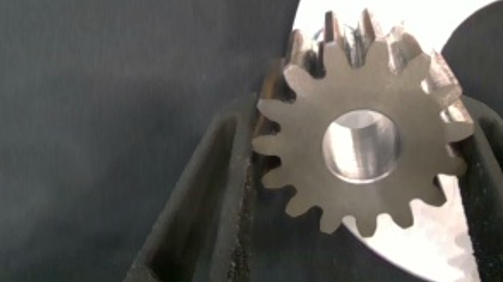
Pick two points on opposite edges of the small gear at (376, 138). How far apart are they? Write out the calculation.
Real span: about 3.7 cm
Edges: (269, 76), (438, 174)
Apparent span = sqrt((438 - 269)^2 + (174 - 76)^2) = 195 px
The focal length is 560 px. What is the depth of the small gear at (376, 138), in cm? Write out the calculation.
Depth = focal length * real span / apparent span = 560 * 3.7 / 195 = 10.6 cm
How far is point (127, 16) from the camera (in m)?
0.175
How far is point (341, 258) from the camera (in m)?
0.190
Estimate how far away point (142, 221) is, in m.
0.194
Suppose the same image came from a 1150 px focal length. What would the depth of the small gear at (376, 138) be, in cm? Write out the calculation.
Depth = focal length * real span / apparent span = 1150 * 3.7 / 195 = 21.8 cm
